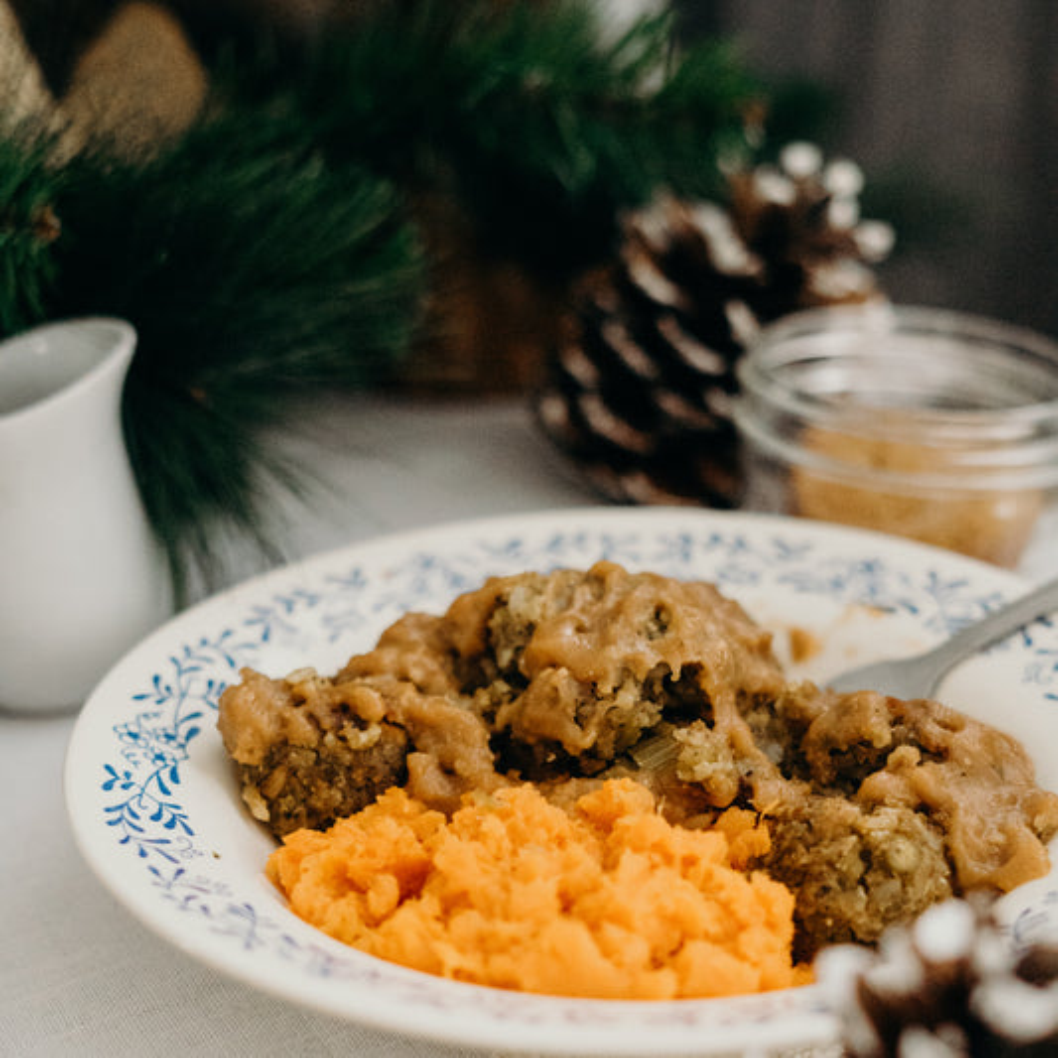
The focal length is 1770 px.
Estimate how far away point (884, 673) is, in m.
0.356
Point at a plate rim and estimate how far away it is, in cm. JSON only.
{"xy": [421, 538], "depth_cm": 38.8}
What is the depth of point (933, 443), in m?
0.413
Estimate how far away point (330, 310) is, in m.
0.422
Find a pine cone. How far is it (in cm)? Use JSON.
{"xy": [699, 326], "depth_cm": 47.4}
